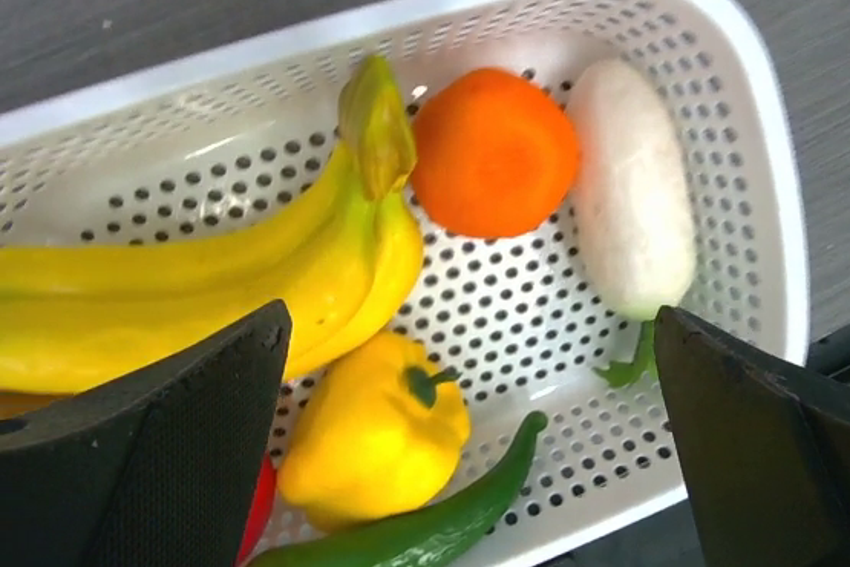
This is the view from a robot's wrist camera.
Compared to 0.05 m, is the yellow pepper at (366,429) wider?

Yes.

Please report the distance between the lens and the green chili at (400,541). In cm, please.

26.0 cm.

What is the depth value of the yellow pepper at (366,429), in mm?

254 mm.

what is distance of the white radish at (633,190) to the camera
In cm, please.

27.0 cm.

